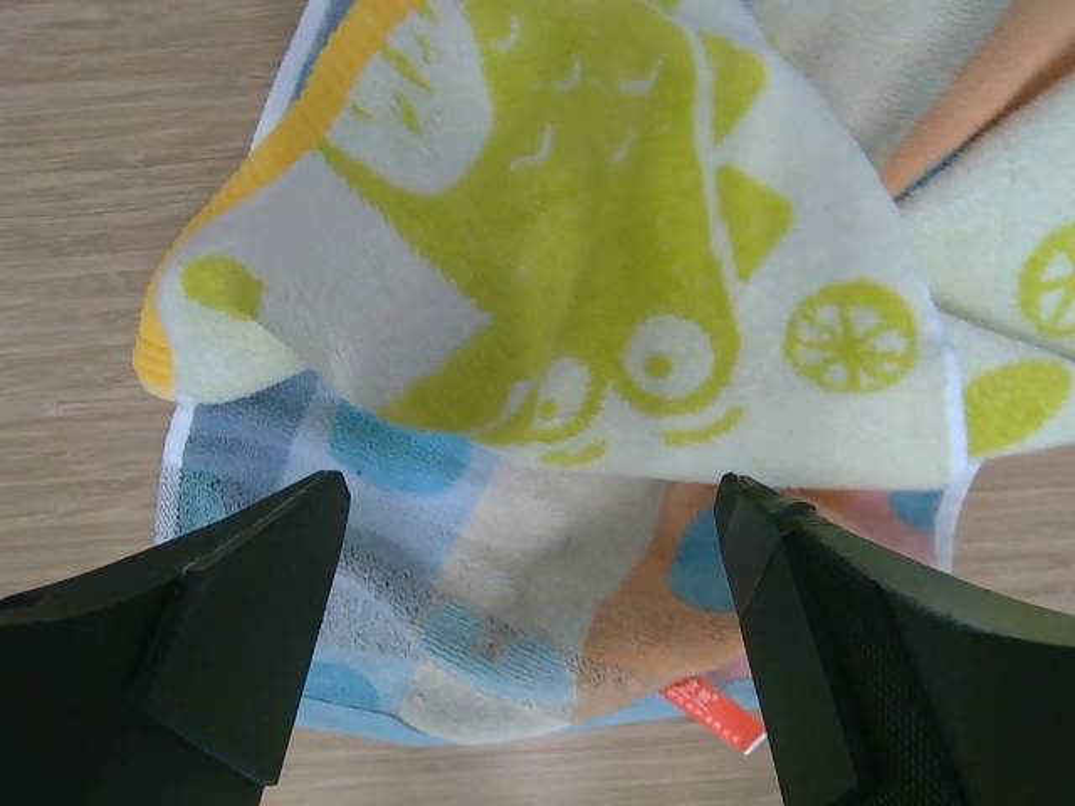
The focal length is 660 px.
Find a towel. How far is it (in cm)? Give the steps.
Location: (598, 252)
Opposite edges: (195, 221), (912, 249)
Span in pixels = sqrt((912 - 195)**2 + (249 - 221)**2) = 718 px
Physical span ~ 18.5 cm
Depth = focal length * physical span / span in pixels = 660 * 18.5 / 718 = 17.0 cm
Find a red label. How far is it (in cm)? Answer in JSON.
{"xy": [692, 696], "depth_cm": 23.5}
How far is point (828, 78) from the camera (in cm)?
17.6
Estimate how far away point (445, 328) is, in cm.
16.9
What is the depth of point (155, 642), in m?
0.076
